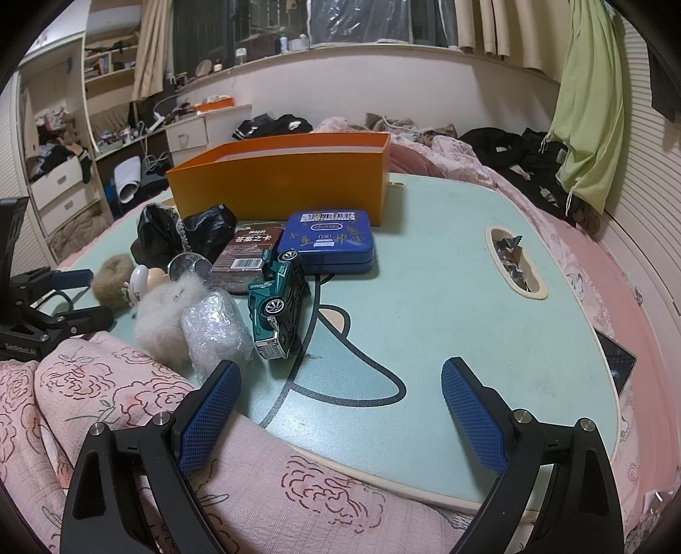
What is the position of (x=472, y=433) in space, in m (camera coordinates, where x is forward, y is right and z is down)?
(0.078, 0.047, 0.050)

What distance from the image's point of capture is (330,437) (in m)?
0.10

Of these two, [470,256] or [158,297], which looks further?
[470,256]

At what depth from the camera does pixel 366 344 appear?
14.2 cm

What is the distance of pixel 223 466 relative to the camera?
7.4 cm

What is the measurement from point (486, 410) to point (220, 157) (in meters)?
0.40

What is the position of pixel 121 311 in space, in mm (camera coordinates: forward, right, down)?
(168, -188, 14)

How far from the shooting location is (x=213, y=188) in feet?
0.77

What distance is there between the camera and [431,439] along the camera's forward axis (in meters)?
0.10

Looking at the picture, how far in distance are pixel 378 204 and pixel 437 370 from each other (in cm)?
15.0

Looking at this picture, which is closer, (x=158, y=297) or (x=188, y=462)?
(x=188, y=462)

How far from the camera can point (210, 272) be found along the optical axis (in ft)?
0.54

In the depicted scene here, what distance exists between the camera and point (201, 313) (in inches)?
4.79

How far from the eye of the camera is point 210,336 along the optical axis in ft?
0.37

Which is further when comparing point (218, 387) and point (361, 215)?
point (361, 215)

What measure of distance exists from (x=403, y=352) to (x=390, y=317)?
1.02 inches

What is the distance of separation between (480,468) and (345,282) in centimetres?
13.9

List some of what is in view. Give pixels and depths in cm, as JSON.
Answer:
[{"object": "green toy car", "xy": [279, 305], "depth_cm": 13.2}]
